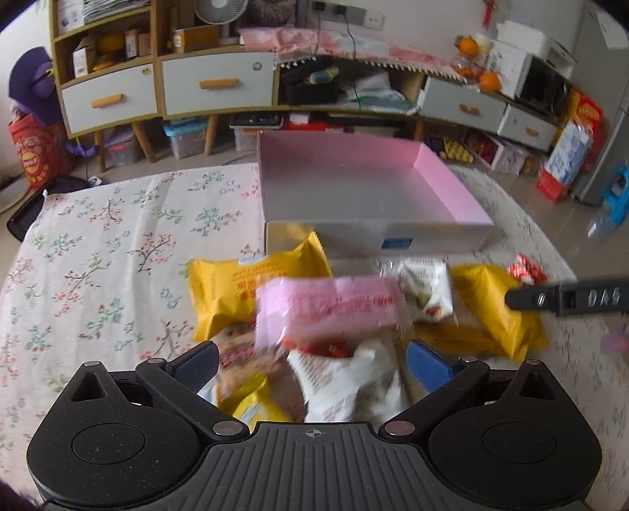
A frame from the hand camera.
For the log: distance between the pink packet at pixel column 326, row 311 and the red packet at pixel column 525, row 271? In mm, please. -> 239
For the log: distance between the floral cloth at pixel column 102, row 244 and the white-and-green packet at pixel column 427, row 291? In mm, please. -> 321
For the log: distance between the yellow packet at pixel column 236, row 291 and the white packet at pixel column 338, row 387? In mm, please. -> 95
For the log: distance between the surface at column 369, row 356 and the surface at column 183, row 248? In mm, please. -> 204
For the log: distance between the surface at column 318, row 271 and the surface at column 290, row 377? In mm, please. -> 82
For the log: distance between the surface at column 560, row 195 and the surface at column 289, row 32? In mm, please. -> 1522
